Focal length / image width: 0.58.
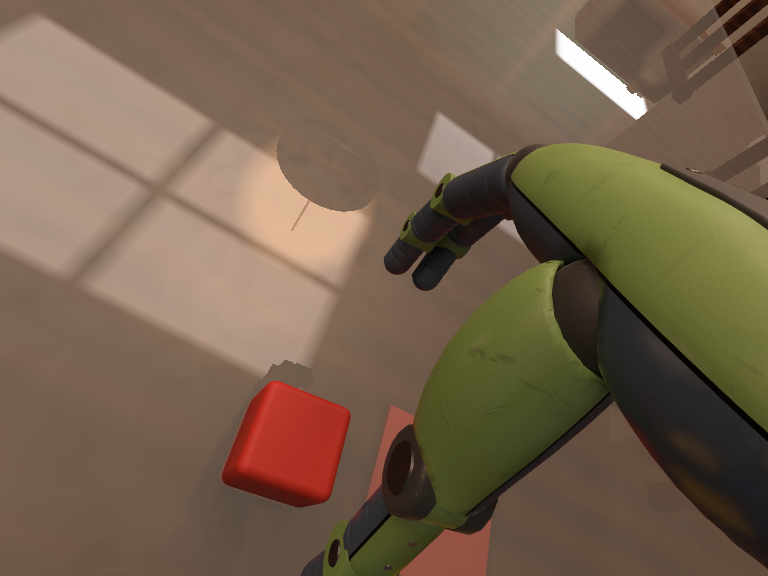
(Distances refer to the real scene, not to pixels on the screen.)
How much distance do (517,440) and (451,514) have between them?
3.0 centimetres

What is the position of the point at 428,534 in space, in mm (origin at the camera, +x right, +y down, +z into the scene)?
(11, 59, 108)

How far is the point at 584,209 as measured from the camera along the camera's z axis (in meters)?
0.084

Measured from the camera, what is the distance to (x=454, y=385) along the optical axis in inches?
3.49

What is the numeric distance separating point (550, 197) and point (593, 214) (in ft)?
0.049

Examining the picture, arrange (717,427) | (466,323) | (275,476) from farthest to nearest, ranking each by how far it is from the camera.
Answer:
(275,476)
(466,323)
(717,427)

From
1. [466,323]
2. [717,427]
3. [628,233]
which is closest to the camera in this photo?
[717,427]

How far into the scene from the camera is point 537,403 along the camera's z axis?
0.079 meters

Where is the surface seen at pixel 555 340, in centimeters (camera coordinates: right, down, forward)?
(2.9, 0.9, 7.6)

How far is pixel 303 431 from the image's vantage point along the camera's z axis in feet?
0.728

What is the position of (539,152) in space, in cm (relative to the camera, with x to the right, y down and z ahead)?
(3.9, -3.4, 11.2)

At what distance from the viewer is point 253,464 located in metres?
0.205

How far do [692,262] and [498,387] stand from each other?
36mm

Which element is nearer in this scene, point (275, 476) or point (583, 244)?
point (583, 244)

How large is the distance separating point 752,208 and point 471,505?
0.074 m

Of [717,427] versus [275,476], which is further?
[275,476]

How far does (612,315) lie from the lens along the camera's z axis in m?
0.068

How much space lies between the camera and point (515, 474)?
9.0 cm

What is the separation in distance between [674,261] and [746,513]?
0.103ft

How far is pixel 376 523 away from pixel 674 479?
0.242 feet

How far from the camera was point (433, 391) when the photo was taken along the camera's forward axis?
9.5 centimetres

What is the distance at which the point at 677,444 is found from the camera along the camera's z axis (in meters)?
0.057

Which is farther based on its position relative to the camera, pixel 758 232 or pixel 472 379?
pixel 472 379
